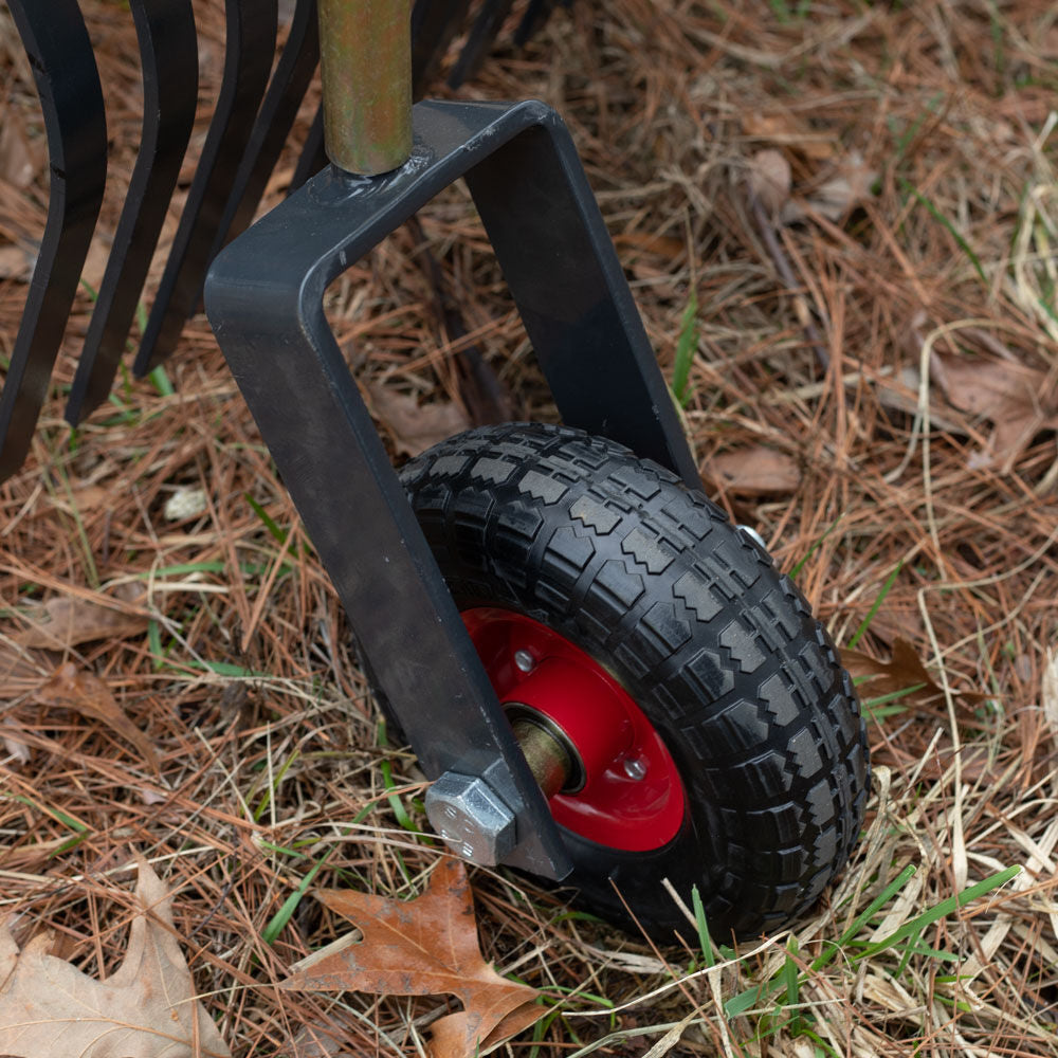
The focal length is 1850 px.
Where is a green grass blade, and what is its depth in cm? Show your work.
Position in the image: (941, 912)
Endpoints: (856, 959), (1019, 868)
Size in the image = √((1019 - 856)² + (959 - 868)²) = 187 px
True size ≈ 7.8 cm
Depth = focal length · true size / size in the image = 1850 · 7.8 / 187 = 77.2 cm
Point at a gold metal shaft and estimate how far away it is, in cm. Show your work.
Position in the image: (543, 755)
Endpoints: (523, 718), (561, 788)
Size in the image = √((561 - 523)² + (788 - 718)²) = 80 px
True size ≈ 3.4 cm
Depth = focal length · true size / size in the image = 1850 · 3.4 / 80 = 78.6 cm
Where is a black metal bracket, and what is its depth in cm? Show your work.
Position in the image: (348, 440)
Endpoints: (438, 107), (512, 863)
Size in the image = √((512 - 438)² + (863 - 107)²) = 760 px
True size ≈ 30.7 cm
Depth = focal length · true size / size in the image = 1850 · 30.7 / 760 = 74.7 cm
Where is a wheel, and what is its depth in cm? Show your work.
Position in the image: (651, 673)
Endpoints: (486, 427), (807, 906)
Size in the image = √((807 - 486)² + (906 - 427)²) = 577 px
True size ≈ 23.5 cm
Depth = focal length · true size / size in the image = 1850 · 23.5 / 577 = 75.3 cm
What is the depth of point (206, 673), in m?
0.947
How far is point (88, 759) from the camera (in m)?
0.893
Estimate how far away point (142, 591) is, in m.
0.995
